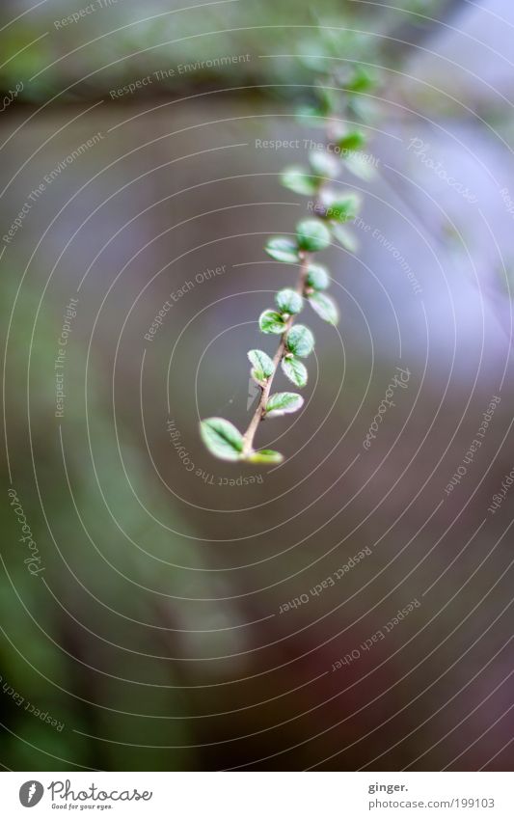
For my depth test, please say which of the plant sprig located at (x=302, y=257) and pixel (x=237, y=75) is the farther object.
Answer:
Pixel (x=237, y=75).
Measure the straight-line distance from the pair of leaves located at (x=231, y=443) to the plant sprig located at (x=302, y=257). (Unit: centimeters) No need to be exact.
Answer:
5 cm.
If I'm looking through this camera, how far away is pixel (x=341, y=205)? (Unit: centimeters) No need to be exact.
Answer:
21 cm.
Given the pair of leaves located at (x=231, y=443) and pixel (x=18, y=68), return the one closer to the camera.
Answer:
The pair of leaves located at (x=231, y=443).
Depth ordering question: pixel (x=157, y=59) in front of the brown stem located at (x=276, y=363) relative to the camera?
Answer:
No.
